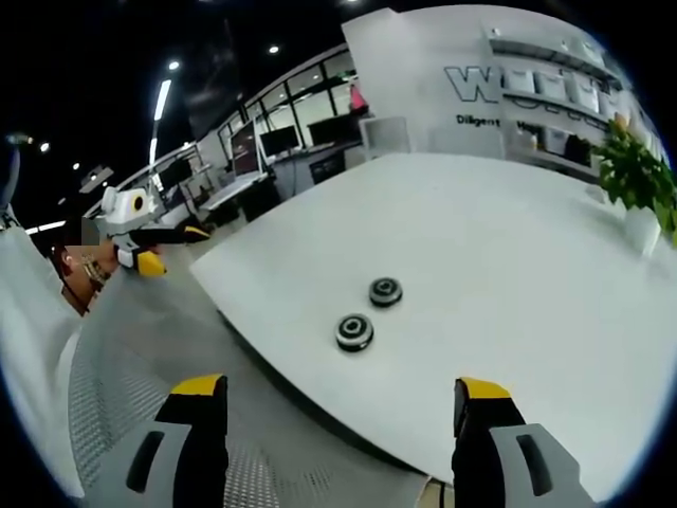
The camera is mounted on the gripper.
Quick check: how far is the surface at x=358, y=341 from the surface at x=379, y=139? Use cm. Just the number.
192.6
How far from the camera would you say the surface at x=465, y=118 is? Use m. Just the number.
1.720
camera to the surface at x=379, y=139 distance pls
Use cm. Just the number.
168.5
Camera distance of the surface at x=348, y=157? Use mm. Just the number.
2244
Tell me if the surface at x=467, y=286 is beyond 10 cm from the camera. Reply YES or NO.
YES
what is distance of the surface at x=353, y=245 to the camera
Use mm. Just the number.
413
